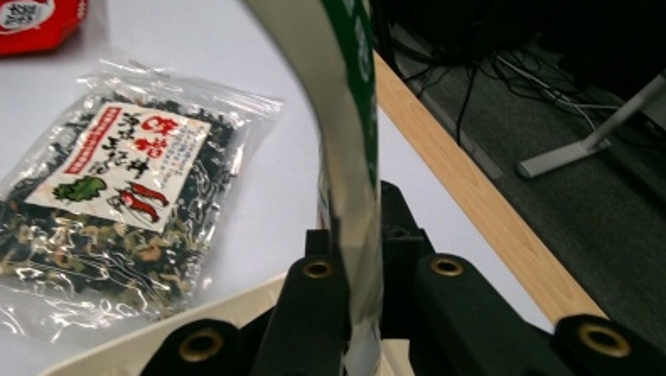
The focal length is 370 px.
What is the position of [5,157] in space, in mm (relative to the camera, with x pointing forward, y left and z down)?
(309, 281, -26)

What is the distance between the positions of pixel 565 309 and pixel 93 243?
0.412 meters

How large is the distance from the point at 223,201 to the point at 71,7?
29.9cm

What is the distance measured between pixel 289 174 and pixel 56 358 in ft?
0.723

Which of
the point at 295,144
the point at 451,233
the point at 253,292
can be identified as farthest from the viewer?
the point at 295,144

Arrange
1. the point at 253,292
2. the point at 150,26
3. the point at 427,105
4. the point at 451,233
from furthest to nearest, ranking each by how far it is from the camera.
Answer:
the point at 427,105 > the point at 150,26 > the point at 451,233 > the point at 253,292

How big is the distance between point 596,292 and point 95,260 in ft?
4.442

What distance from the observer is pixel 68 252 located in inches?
9.95

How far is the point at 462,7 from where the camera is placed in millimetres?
1441

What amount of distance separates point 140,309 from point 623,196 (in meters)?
1.691

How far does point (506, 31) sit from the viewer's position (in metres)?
1.648

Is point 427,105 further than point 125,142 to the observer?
Yes

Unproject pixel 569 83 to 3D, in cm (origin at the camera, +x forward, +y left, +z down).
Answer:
(178.3, -115.4, -51.2)

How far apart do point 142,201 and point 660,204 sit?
5.909ft

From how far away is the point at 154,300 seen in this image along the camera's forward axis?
25.4cm

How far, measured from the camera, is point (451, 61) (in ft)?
5.414

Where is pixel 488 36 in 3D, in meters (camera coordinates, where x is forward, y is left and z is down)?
(1.580, -0.673, -0.659)

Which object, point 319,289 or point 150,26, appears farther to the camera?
point 150,26

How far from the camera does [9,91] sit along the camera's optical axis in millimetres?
347

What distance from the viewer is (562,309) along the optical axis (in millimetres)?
351

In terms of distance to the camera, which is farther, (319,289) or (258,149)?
(258,149)

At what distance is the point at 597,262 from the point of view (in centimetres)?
120.6

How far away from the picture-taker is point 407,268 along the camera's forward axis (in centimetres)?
8.5
